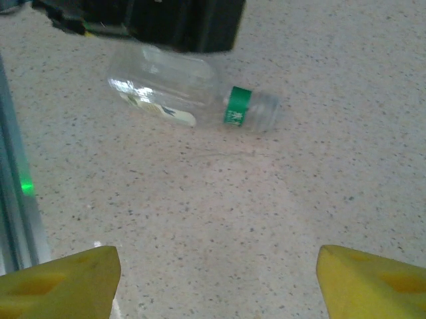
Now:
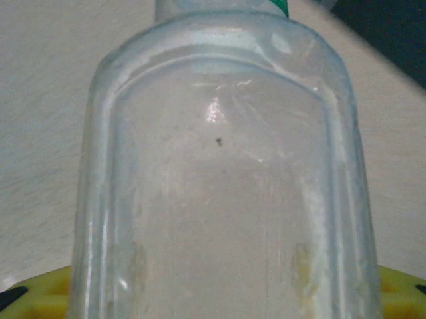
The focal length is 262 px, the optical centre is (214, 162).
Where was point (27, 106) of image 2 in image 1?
[232, 72]
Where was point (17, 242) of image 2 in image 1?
[206, 221]
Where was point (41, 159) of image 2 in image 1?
[240, 135]
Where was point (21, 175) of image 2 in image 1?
[218, 147]
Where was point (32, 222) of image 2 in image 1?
[223, 203]
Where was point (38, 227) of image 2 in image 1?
[228, 211]
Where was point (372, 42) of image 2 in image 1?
out of view
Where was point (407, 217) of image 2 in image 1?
out of view
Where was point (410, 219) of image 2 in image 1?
out of view
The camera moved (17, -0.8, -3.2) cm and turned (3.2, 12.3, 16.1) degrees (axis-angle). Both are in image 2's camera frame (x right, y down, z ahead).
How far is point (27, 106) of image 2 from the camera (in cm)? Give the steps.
In image 1: (232, 72)
Lens distortion: small
Corrected for the turn = (232, 72) rotated by (-3.2, -12.3, -16.1) degrees = (153, 93)
Shift in x = 153 - 27 = 126 px
Pixels from centre = 153 - 214 = -61 px
Depth = (focal length * move right - pixels from centre * move ahead) / shift = (262 * 17 - (-61) * (-3.2)) / 126 = (4454 - 195.2) / 126 = 4258.8 / 126 = 33.8 cm
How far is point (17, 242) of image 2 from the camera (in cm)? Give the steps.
In image 1: (206, 221)
Lens distortion: small
Corrected for the turn = (206, 221) rotated by (-3.2, -12.3, -16.1) degrees = (168, 246)
Shift in x = 168 - 17 = 151 px
Pixels from centre = 168 - 214 = -46 px
Depth = (focal length * move right - pixels from centre * move ahead) / shift = (262 * 17 - (-46) * (-3.2)) / 151 = (4454 - 147.2) / 151 = 4306.8 / 151 = 28.5 cm
